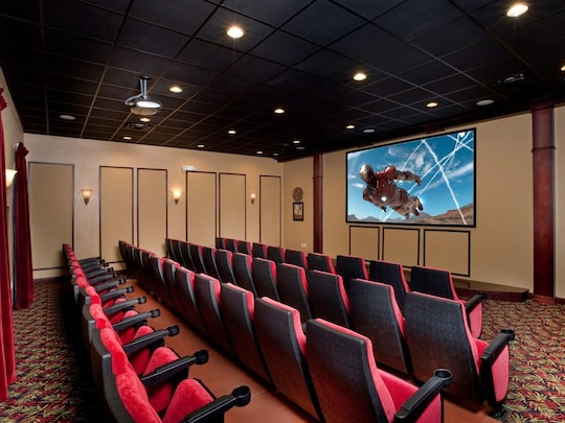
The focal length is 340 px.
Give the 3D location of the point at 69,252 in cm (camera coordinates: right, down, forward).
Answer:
(-342, 66, 547)

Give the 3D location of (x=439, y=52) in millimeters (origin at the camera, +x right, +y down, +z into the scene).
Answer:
(1793, -1811, 3968)

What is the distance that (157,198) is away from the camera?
360 inches

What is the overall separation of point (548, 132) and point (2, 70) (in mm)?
7843

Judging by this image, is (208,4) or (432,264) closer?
(208,4)

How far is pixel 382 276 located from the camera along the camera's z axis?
4.27 meters

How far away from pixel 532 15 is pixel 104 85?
16.6ft

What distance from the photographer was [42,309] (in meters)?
5.24

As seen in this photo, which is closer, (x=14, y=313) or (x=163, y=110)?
(x=14, y=313)

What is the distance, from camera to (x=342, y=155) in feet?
30.6

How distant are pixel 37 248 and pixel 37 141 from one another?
2366 millimetres

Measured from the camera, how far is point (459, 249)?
22.4 ft

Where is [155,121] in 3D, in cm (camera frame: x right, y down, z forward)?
(-251, -177, 677)

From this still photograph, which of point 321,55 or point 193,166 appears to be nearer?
point 321,55

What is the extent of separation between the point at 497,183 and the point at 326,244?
15.0 ft

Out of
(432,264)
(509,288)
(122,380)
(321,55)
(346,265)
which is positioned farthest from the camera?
(432,264)

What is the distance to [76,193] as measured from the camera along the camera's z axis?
805 centimetres

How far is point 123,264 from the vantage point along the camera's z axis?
8.56 metres

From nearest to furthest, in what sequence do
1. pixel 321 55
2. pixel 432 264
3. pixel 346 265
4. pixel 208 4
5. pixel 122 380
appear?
pixel 122 380 < pixel 208 4 < pixel 321 55 < pixel 346 265 < pixel 432 264

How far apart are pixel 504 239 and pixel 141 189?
26.8 feet

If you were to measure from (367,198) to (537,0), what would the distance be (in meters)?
5.74

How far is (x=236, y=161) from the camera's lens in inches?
413

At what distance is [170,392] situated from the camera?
6.25ft
